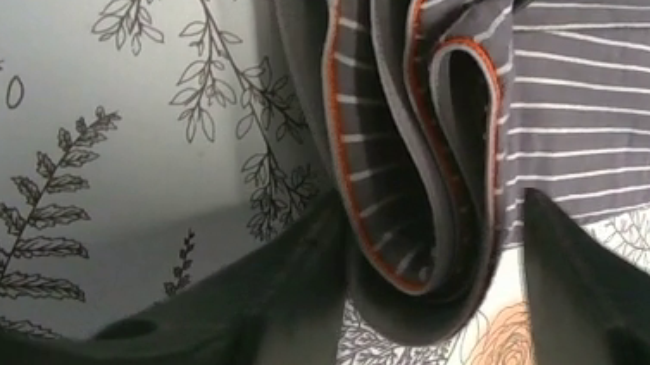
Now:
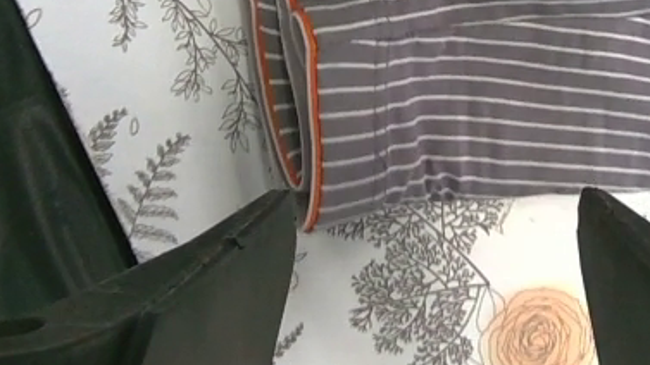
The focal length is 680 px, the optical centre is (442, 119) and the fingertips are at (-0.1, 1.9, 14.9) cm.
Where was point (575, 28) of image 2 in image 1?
[616, 40]
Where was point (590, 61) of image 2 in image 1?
[627, 76]
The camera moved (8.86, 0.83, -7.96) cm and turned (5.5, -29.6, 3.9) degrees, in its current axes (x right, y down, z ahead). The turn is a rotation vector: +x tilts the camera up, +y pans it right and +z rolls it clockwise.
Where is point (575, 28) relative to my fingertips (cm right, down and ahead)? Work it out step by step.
Same point in image 1: (616, 40)
Lens distortion: small
Without the rotation = (616, 40) rotated by (-5.5, 29.6, -3.9) degrees = (1086, 61)
Parallax in x = 1086 − 575 = 511 px
Pixels from centre = 1086 − 442 = 644 px
Depth = (focal length × move right − pixels from centre × move ahead) ÷ parallax = (680 × 8.86 − 644 × (-7.96)) ÷ 511 = (6024.8 − (-5126.24)) ÷ 511 = 11151.04 ÷ 511 = 21.8 cm
Right of the camera = (x − centre x) × depth ÷ focal length = (575 − 442) × 21.8 ÷ 680 = 4.3 cm
Down from the camera = (y − centre y) × depth ÷ focal length = (28 − 119) × 21.8 ÷ 680 = -2.9 cm
From the fingertips = (right, down, depth) − fingertips = (4.3, -2.9, 21.8) − (-0.1, 1.9, 14.9) = (4.4, -4.8, 6.9) cm
Is that point where the fingertips would close? no
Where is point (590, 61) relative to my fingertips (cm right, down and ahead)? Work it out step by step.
Same point in image 1: (627, 76)
Lens distortion: small
Without the rotation = (627, 76) rotated by (-5.5, 29.6, -3.9) degrees = (1113, 107)
Parallax in x = 1113 − 590 = 523 px
Pixels from centre = 1113 − 442 = 671 px
Depth = (focal length × move right − pixels from centre × move ahead) ÷ parallax = (680 × 8.86 − 671 × (-7.96)) ÷ 523 = (6024.8 − (-5341.16)) ÷ 523 = 11365.96 ÷ 523 = 21.7 cm
Right of the camera = (x − centre x) × depth ÷ focal length = (590 − 442) × 21.7 ÷ 680 = 4.7 cm
Down from the camera = (y − centre y) × depth ÷ focal length = (61 − 119) × 21.7 ÷ 680 = -1.9 cm
From the fingertips = (right, down, depth) − fingertips = (4.7, -1.9, 21.7) − (-0.1, 1.9, 14.9) = (4.8, -3.8, 6.8) cm
Is that point where the fingertips would close? no
